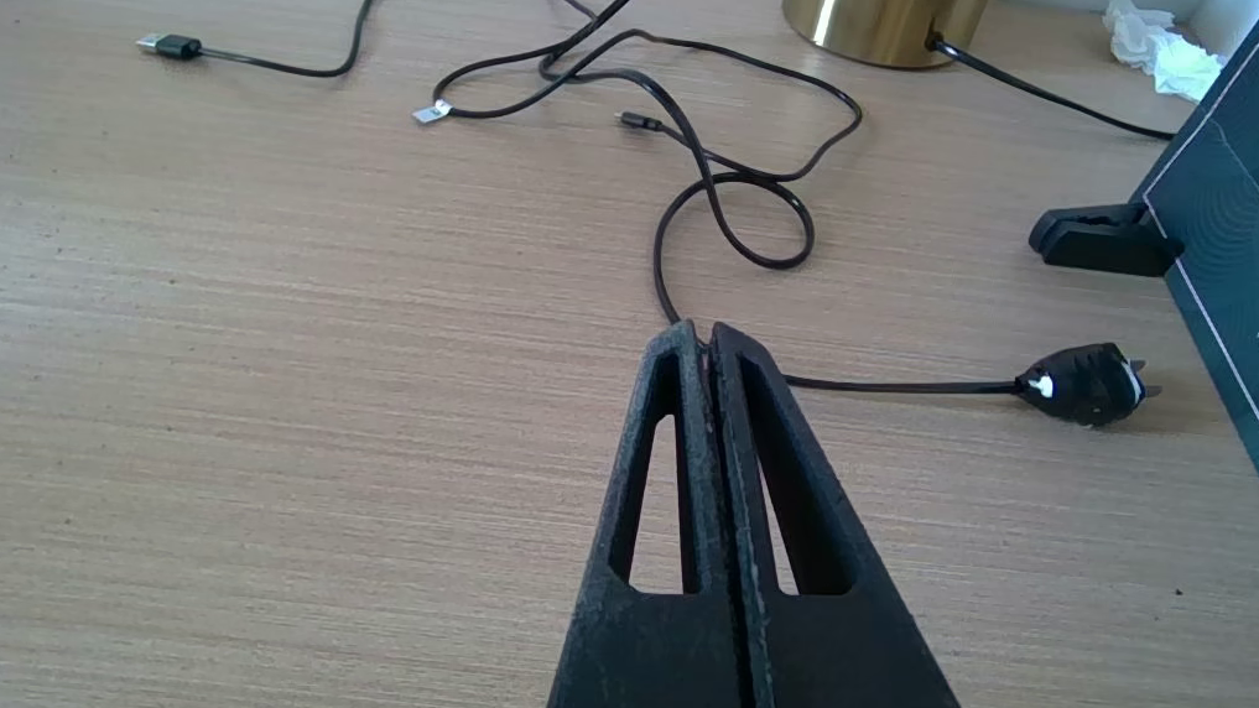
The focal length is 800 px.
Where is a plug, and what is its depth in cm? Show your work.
Pixel: (1082, 384)
Opposite edges: (1074, 348), (1099, 426)
Span in the image = sqrt((1099 - 1074)**2 + (426 - 348)**2) = 82 px
Physical span ~ 3.1 cm
Distance = focal length * physical span / span in the image = 800 * 3.1 / 82 = 30.2 cm
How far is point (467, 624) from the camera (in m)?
0.238
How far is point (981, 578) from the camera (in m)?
0.265
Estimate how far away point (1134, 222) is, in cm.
36.9
